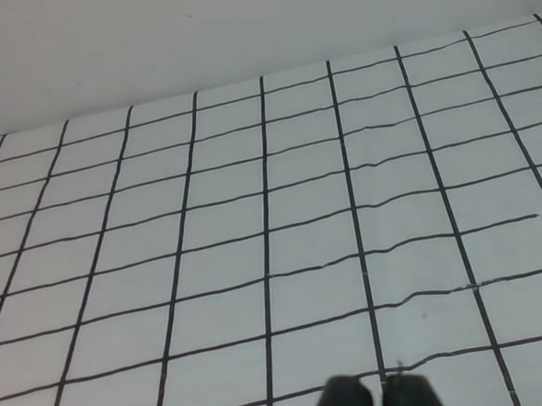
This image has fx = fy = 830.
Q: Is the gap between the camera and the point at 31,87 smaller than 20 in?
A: no
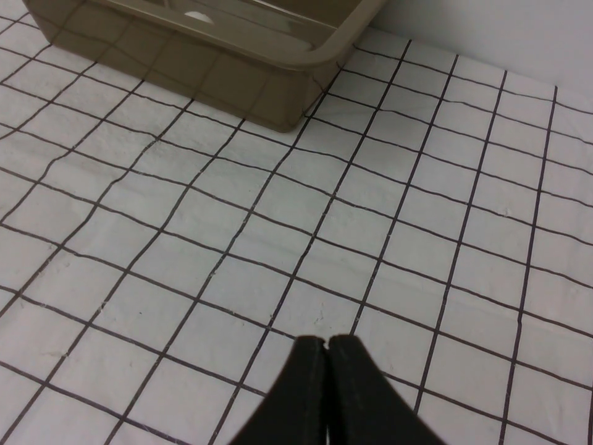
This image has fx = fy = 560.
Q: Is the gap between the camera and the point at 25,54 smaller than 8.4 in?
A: no
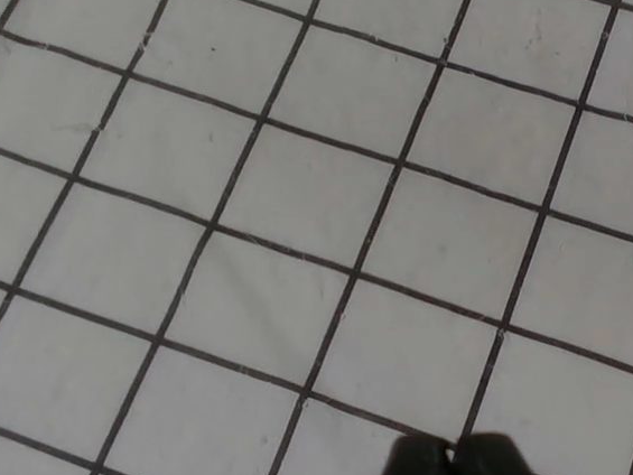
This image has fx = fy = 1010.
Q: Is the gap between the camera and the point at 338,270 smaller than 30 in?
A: yes
